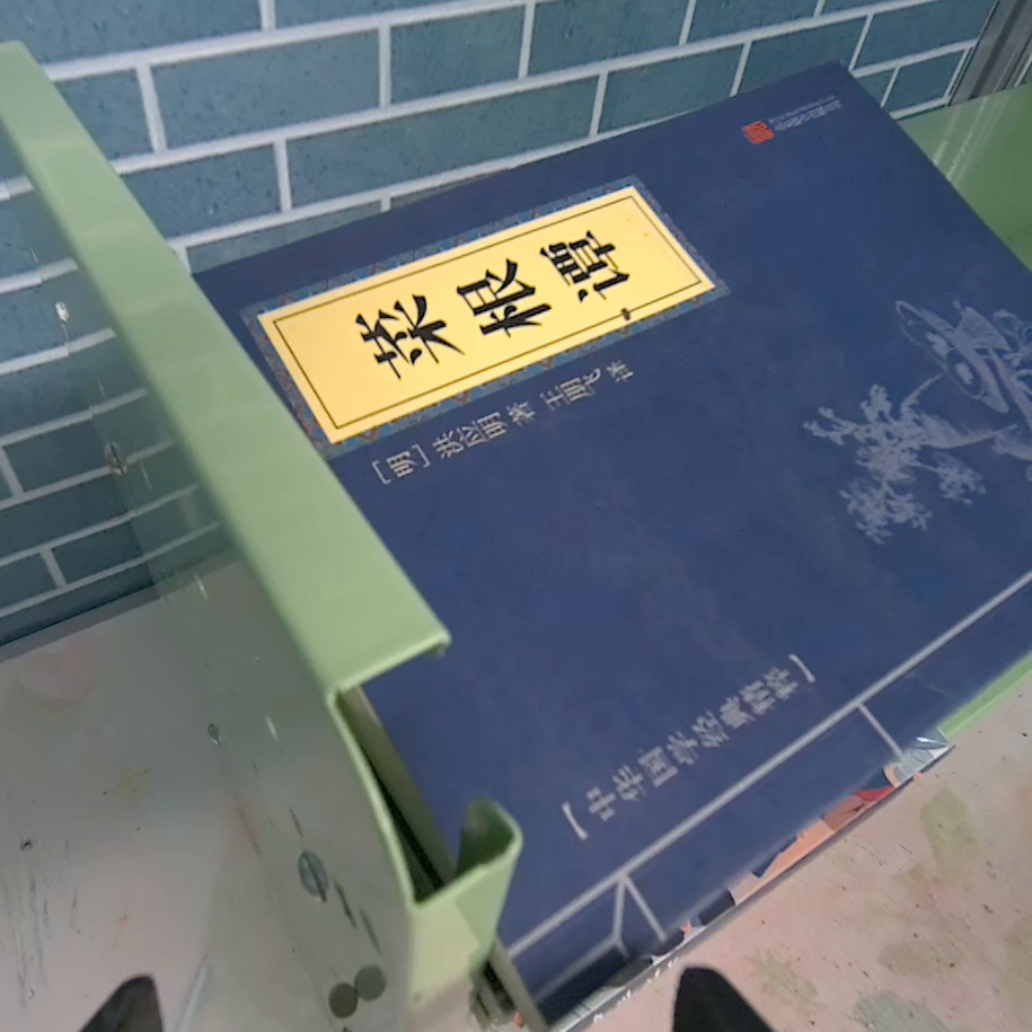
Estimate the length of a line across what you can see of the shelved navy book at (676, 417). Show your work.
Real size ~ 12.9 cm
Endpoints: (521, 167), (891, 761)
Size in the image = sqrt((891 - 521)**2 + (761 - 167)**2) = 700 px
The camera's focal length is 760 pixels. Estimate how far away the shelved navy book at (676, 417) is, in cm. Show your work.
Distance = focal length * real size / size in the image = 760 * 12.9 / 700 = 14.0 cm
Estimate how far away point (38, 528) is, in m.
0.480
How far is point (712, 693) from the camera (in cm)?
11.7
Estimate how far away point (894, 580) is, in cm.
13.2
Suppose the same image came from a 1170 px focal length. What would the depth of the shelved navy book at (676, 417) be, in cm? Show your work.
Distance = focal length * real size / size in the image = 1170 * 12.9 / 700 = 21.6 cm
